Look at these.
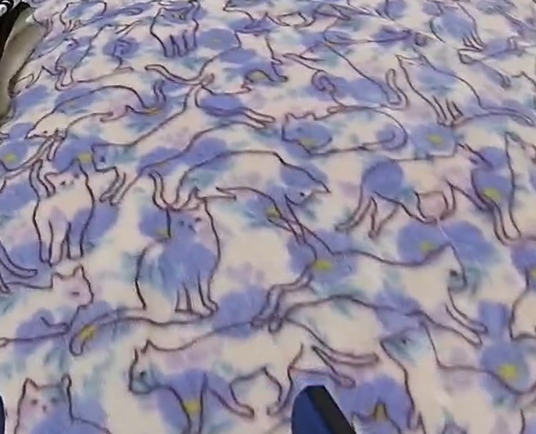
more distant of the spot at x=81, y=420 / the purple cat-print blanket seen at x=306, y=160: The purple cat-print blanket seen at x=306, y=160
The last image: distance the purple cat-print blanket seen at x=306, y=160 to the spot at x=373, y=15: 10.1 in
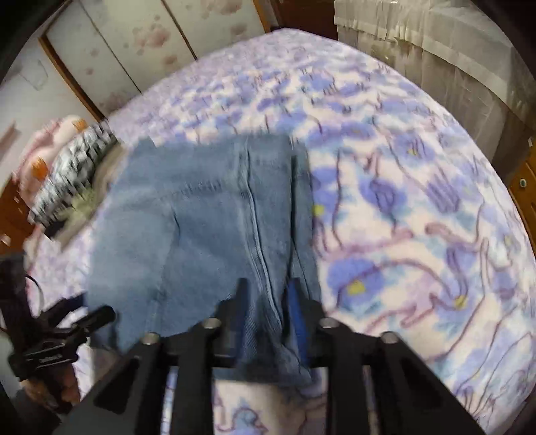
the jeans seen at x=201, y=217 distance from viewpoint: 7.3 in
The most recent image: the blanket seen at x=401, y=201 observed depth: 6.3 in
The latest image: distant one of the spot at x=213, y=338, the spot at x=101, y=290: The spot at x=101, y=290
